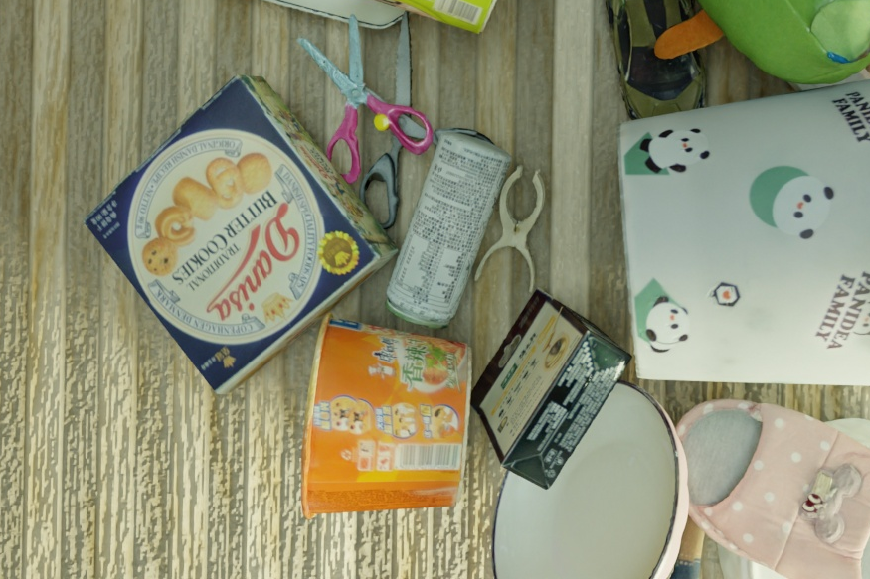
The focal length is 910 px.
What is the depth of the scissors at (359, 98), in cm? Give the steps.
Edge pixels: (348, 19), (397, 211)
Actual size across the view ≈ 15.8 cm
Size in the image = √((397 − 348)² + (211 − 19)²) = 198 px
Depth = focal length × actual size / size in the image = 910 × 15.8 / 198 = 72.6 cm
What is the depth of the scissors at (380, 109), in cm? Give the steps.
Edge pixels: (354, 16), (414, 154)
Actual size across the view ≈ 11.8 cm
Size in the image = √((414 − 354)² + (154 − 16)²) = 150 px
Depth = focal length × actual size / size in the image = 910 × 11.8 / 150 = 71.6 cm
